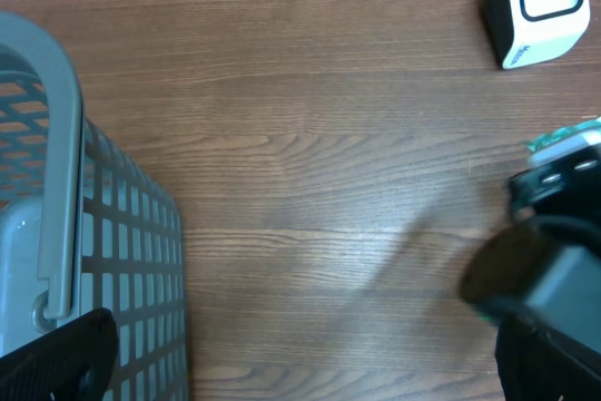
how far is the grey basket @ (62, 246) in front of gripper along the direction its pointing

About 7.0 cm.

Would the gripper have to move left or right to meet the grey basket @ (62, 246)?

Left.

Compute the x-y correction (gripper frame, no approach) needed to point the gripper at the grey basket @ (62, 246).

11.0 cm to the left, 2.0 cm down.

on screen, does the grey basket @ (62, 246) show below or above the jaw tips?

Above.

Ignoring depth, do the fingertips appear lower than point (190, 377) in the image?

No.

